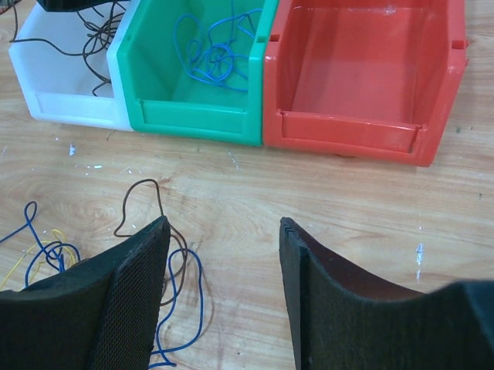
end effector to the white plastic bin at pixel column 58, row 81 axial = 22.3 centimetres
the white plastic bin at pixel column 58, row 81 lateral side = left
